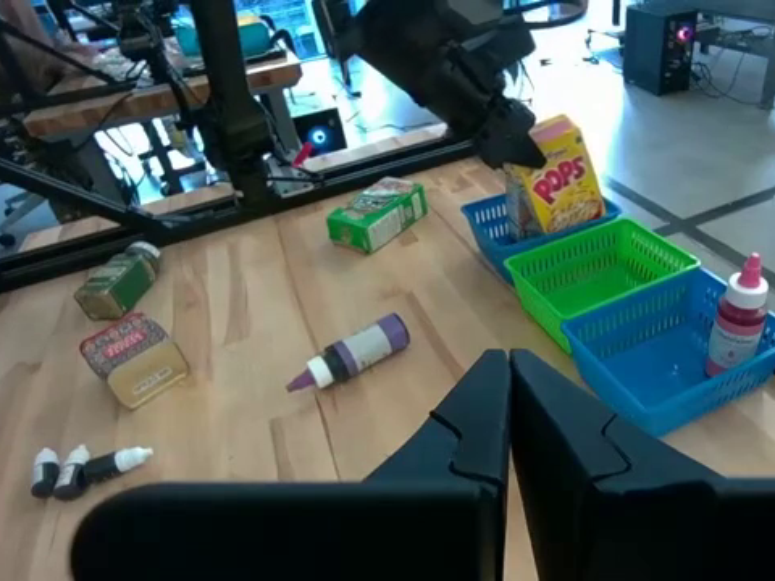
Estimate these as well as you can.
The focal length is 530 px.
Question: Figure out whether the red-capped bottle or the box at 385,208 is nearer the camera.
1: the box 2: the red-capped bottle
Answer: 2

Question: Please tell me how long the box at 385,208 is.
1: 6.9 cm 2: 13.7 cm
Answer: 2

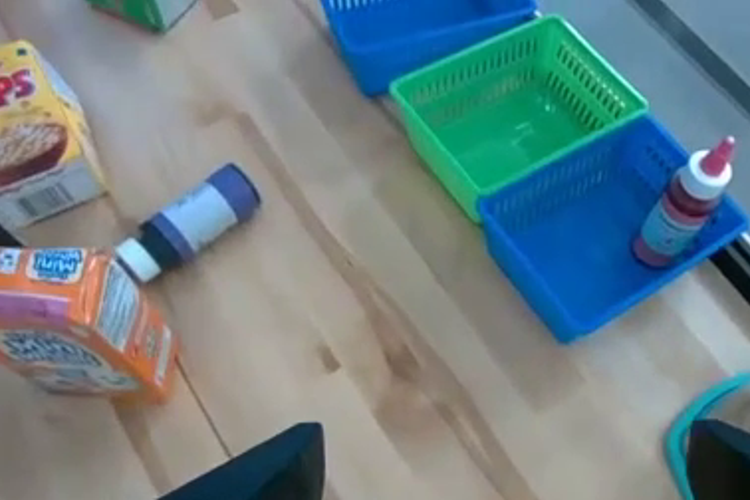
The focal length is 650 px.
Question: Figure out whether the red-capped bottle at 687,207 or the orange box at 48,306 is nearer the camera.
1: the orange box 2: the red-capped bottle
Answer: 1

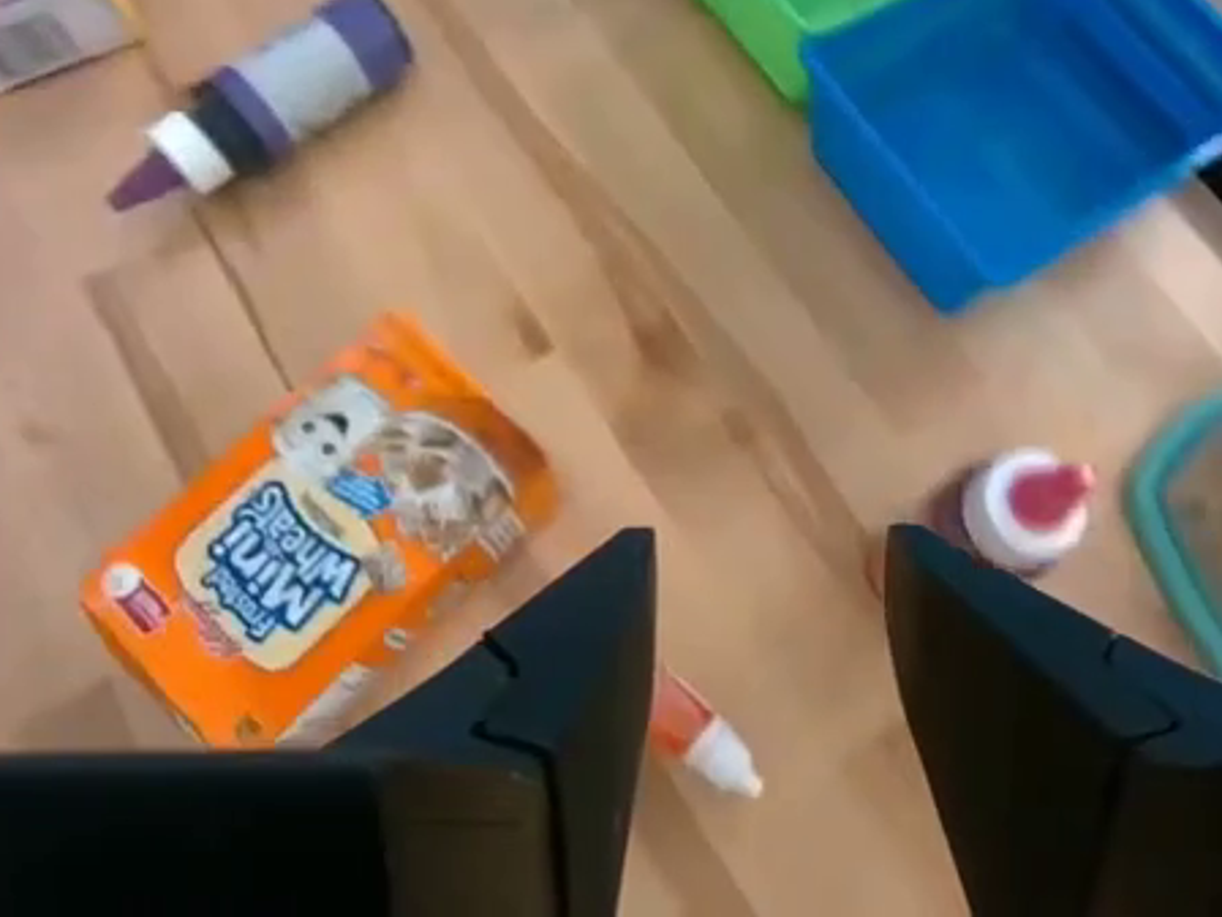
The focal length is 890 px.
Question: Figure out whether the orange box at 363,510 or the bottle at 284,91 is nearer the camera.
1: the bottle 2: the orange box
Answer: 2

